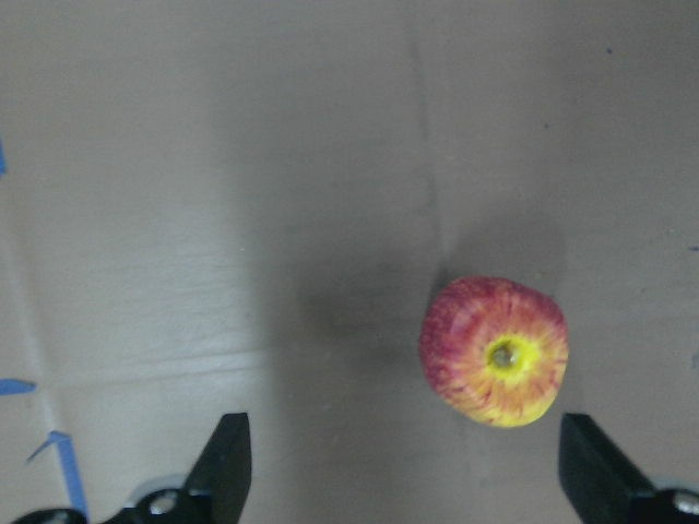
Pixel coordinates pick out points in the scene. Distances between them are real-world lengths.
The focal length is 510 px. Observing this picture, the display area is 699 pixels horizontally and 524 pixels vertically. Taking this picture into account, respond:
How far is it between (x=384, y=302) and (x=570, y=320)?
4.23 inches

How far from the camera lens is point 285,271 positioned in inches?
11.51

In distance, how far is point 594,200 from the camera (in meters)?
0.282

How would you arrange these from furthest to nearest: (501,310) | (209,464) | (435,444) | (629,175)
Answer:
(435,444), (629,175), (501,310), (209,464)

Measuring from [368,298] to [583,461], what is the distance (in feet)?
0.567

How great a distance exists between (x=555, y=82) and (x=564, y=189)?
0.191 feet

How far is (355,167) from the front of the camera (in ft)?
0.930

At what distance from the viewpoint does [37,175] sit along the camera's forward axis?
0.289 meters

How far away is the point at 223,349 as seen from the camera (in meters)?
0.299

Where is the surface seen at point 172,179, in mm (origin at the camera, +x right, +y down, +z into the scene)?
(-104, -46, 287)

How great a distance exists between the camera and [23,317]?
30.1 centimetres

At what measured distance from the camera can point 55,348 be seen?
0.303 m

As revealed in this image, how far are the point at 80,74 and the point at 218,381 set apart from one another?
0.628 feet

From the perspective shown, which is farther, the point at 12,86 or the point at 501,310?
the point at 12,86

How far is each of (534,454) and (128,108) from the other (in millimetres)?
310

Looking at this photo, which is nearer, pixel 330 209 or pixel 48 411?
pixel 330 209

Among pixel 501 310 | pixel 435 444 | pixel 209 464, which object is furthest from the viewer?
pixel 435 444

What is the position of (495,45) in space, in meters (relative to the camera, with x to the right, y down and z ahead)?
(0.076, -0.117, 0.273)

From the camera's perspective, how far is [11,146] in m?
0.287

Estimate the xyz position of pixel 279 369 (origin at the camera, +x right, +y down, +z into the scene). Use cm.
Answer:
(-4.5, 6.4, 30.0)

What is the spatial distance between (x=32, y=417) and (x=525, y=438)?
0.985 feet

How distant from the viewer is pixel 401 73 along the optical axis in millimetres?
277

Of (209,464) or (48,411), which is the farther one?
(48,411)
